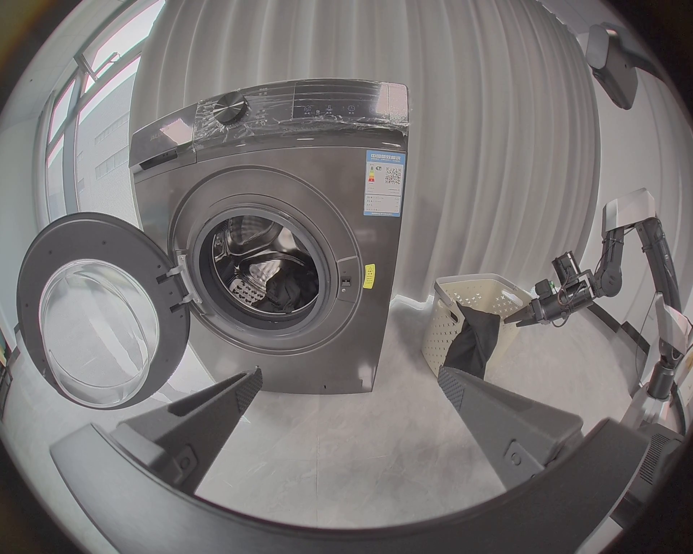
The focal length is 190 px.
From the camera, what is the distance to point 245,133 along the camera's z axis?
0.238 m

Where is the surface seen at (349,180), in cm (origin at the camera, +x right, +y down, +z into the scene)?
(0.5, -16.0, 29.2)

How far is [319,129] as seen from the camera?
0.814 ft

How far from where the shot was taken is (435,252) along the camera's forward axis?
3.080 feet

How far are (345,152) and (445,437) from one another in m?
0.805

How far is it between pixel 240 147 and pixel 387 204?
0.273m

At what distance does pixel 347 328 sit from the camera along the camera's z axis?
1.441 ft

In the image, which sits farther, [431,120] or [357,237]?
[431,120]

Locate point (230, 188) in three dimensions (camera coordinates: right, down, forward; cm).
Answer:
(-21.4, -16.2, 29.3)

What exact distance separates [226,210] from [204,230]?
68mm

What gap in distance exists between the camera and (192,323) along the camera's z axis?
1.394ft

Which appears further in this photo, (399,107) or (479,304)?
(479,304)

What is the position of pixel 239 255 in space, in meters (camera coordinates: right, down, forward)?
(-0.408, -0.082, 0.659)

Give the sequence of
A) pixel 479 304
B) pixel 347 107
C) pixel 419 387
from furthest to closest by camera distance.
1. pixel 479 304
2. pixel 419 387
3. pixel 347 107

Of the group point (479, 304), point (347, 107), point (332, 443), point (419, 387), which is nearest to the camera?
point (347, 107)

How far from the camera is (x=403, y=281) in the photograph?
110.7cm

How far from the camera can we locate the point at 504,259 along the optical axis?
997 millimetres

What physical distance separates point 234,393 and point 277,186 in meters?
0.317

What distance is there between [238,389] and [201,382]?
818 mm

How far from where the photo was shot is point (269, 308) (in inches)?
21.11

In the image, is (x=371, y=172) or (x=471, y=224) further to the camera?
(x=471, y=224)

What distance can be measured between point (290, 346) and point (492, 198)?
3.947 ft

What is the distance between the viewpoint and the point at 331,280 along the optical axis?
1.271 ft
